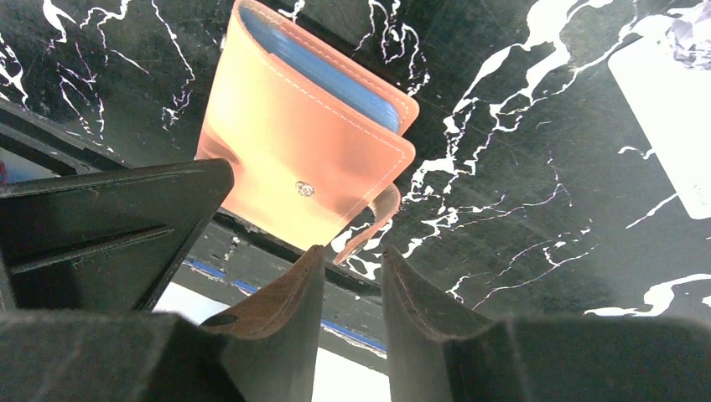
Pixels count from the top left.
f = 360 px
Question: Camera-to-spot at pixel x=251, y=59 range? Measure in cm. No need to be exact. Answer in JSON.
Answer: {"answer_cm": 12}

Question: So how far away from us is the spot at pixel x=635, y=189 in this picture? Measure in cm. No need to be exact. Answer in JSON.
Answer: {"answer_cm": 14}

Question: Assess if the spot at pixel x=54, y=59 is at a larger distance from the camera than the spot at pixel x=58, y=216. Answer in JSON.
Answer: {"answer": true}

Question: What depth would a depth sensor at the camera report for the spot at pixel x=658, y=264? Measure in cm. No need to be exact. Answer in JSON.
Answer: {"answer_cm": 17}

